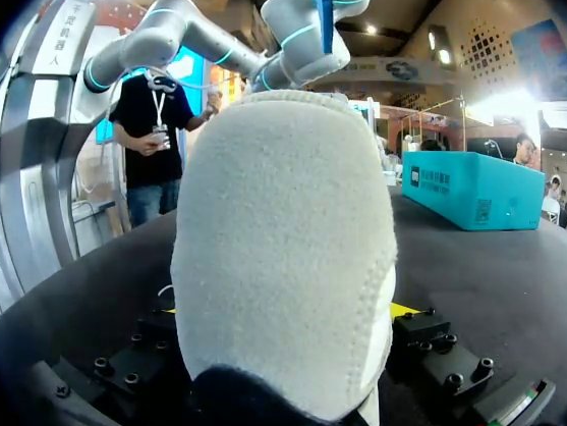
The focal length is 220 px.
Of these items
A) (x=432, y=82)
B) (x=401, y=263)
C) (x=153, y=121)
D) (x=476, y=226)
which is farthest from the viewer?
(x=432, y=82)

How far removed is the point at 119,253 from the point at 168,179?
33.43 inches

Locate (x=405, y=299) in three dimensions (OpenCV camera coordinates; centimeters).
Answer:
(10.3, 7.3, 15.0)

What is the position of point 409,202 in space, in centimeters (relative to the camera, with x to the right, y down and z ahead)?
(33.7, -3.2, 50.3)

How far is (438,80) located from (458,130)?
161.0 cm

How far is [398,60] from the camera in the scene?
435.2 cm

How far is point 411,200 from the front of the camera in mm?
530

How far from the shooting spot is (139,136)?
0.79m

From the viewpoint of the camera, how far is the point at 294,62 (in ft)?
0.92

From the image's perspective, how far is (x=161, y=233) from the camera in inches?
13.19

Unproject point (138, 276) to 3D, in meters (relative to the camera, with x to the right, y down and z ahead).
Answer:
(-0.165, 0.069, 0.195)

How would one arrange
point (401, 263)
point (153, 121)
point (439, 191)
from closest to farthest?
point (401, 263)
point (439, 191)
point (153, 121)

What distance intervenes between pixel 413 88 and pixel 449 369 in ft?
22.06

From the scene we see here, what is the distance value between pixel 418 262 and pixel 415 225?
0.14m

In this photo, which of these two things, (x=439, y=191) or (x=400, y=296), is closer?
(x=400, y=296)

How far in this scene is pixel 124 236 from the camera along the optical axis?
12.64 inches

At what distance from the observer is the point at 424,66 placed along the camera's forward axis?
4.02 metres

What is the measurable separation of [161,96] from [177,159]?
35.6cm

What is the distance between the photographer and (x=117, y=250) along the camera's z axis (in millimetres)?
262

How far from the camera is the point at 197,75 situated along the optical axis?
124.9 centimetres

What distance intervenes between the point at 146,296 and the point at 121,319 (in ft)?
0.13

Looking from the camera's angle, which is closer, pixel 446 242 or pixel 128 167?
pixel 446 242

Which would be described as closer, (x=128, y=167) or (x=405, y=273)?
(x=405, y=273)
